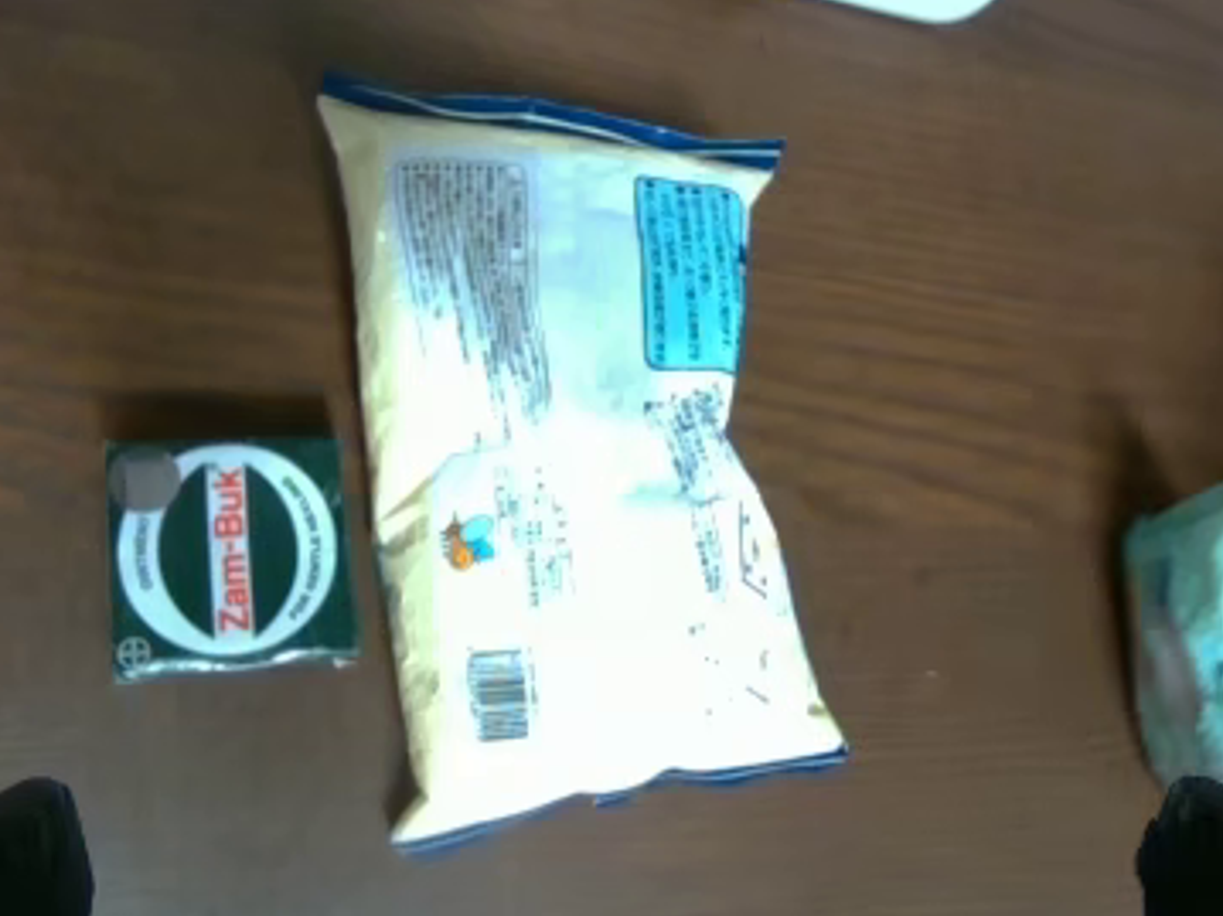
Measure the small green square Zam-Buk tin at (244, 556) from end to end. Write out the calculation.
Actual size ~ 6.0 cm
Opposite edges: (113, 562), (348, 553)
Apparent size = sqrt((348 - 113)**2 + (562 - 553)**2) = 235 px
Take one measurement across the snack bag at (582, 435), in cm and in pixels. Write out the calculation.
Actual size ~ 19.7 cm
Opposite edges: (548, 102), (620, 793)
Apparent size = sqrt((620 - 548)**2 + (793 - 102)**2) = 695 px
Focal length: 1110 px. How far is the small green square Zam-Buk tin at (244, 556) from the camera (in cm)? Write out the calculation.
Distance from the camera = focal length * actual size / apparent size = 1110 * 6.0 / 235 = 28.3 cm
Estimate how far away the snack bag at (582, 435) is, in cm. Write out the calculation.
Distance from the camera = focal length * actual size / apparent size = 1110 * 19.7 / 695 = 31.5 cm
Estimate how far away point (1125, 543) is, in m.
0.424
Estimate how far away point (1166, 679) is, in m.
0.400
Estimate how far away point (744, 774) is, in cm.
32.7
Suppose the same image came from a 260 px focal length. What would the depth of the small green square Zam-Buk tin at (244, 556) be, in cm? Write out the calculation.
Distance from the camera = focal length * actual size / apparent size = 260 * 6.0 / 235 = 6.6 cm
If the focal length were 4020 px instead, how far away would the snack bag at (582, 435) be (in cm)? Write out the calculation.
Distance from the camera = focal length * actual size / apparent size = 4020 * 19.7 / 695 = 113.9 cm
